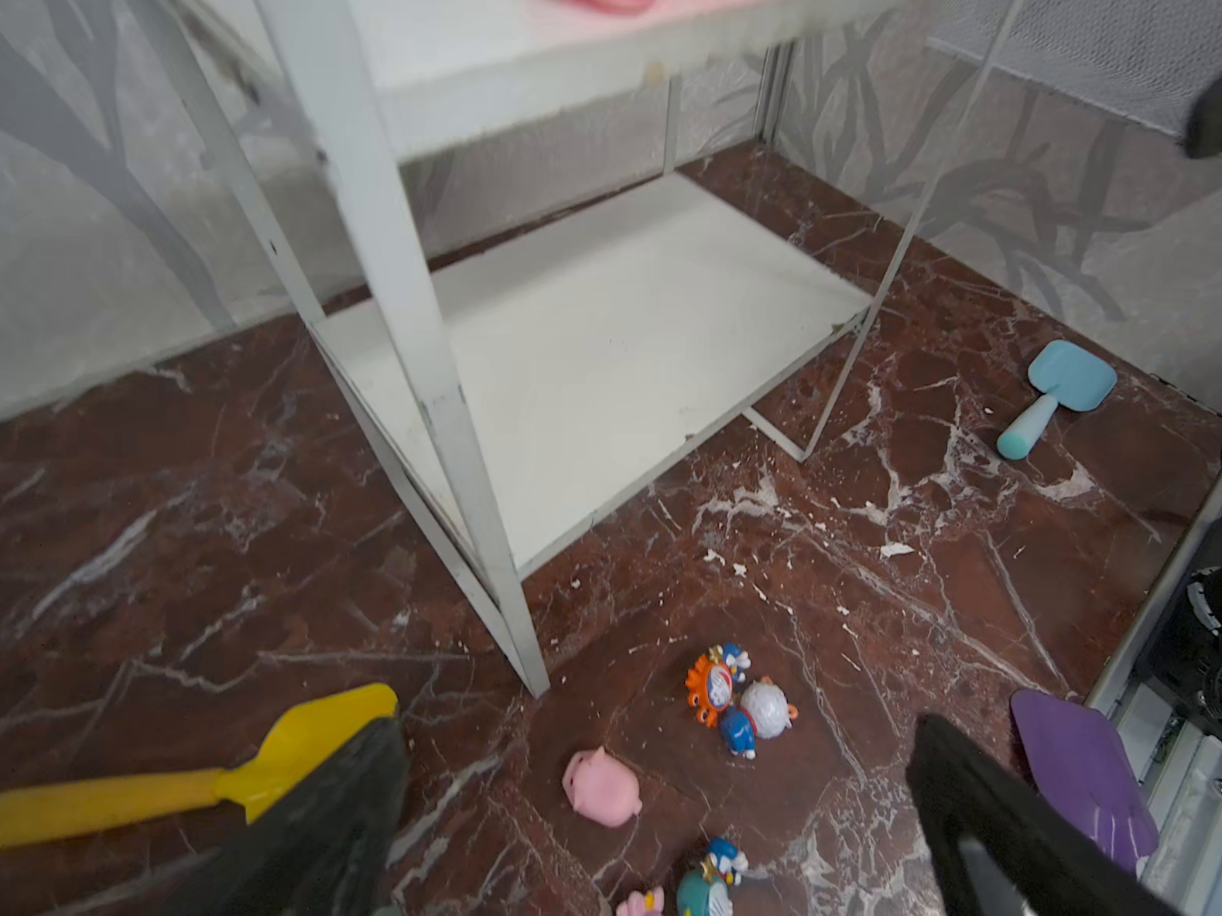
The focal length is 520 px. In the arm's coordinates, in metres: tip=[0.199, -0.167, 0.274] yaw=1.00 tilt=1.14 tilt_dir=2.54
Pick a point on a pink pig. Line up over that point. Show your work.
Pink pig: pixel (600, 785)
Spot straight below the gripper: (627, 851)
Error right in the image: about -0.017 m
Error up in the image: about 0.028 m
Image right, in the arm's axes = (cos(yaw), sin(yaw)) = (cos(1.00), sin(1.00)) = (0.540, 0.841)
Image up, in the arm's axes = (-sin(yaw), cos(yaw)) = (-0.841, 0.540)
Move = error right * image right + error up * image up = -0.017 * (0.540, 0.841) + 0.028 * (-0.841, 0.540) = (-0.033, 0.001) m
Target = tip + move = (0.199, -0.167) + (-0.033, 0.001) = (0.166, -0.166) m
Distance to move = sqrt((-0.033)^2 + 0.001^2) = 0.033 m
Already lined up (within 0.02 m)? 0.033 >= 0.02, so no
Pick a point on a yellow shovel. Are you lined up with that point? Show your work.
Yellow shovel: pixel (131, 798)
Spot straight below the gripper: (627, 851)
Error right in the image: about -0.276 m
Error up in the image: about 0.025 m
Image right, in the arm's axes = (cos(yaw), sin(yaw)) = (cos(1.00), sin(1.00)) = (0.540, 0.841)
Image up, in the arm's axes = (-sin(yaw), cos(yaw)) = (-0.841, 0.540)
Move = error right * image right + error up * image up = -0.276 * (0.540, 0.841) + 0.025 * (-0.841, 0.540) = (-0.170, -0.219) m
Target = tip + move = (0.199, -0.167) + (-0.170, -0.219) = (0.029, -0.386) m
Distance to move = sqrt((-0.170)^2 + (-0.219)^2) = 0.277 m
Lined up (within 0.02 m)? 0.277 >= 0.02, so no
